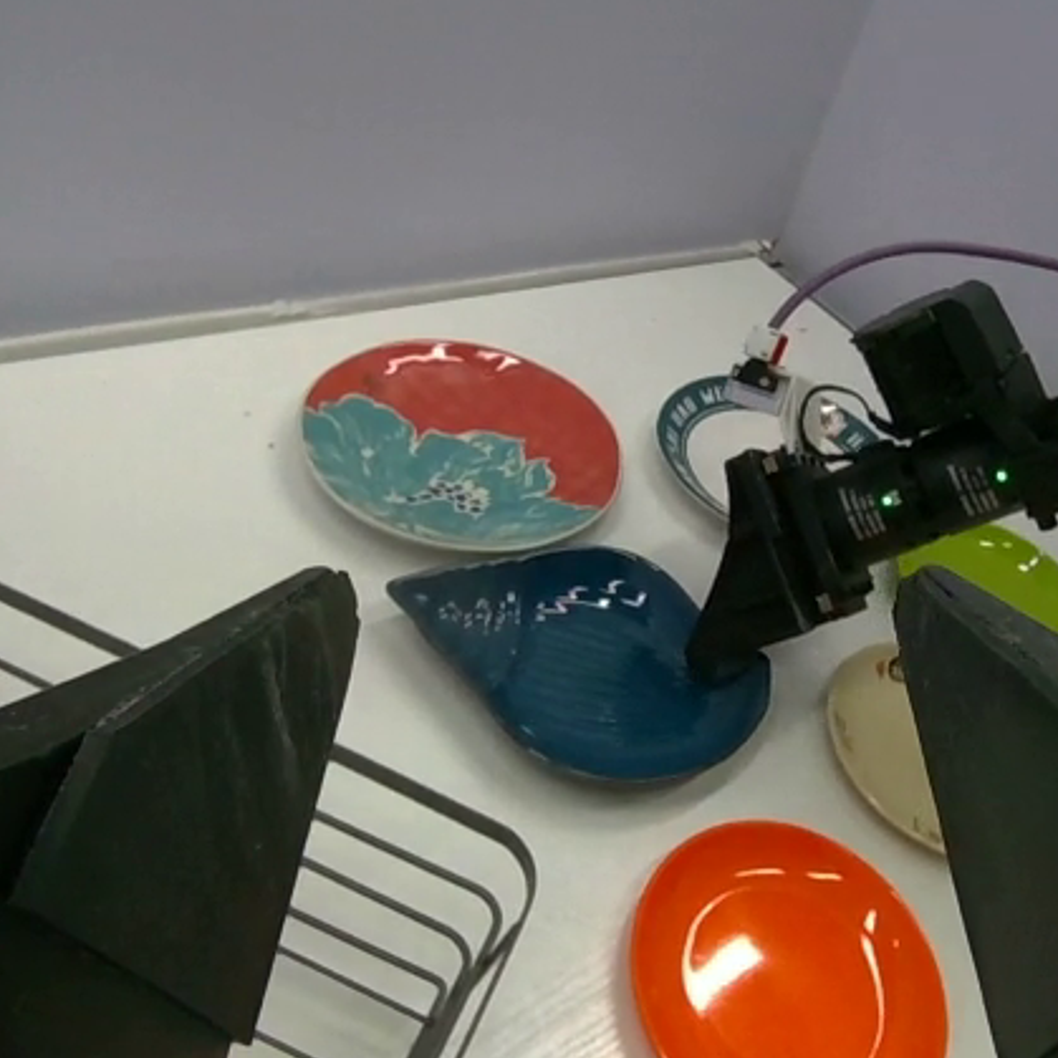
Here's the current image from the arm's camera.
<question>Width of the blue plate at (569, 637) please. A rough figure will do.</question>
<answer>171 millimeters</answer>
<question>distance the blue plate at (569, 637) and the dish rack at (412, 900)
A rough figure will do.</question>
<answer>162 millimeters</answer>
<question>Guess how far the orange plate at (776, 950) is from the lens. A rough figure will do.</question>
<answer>460 millimeters</answer>
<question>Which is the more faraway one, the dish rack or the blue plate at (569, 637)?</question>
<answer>the blue plate</answer>
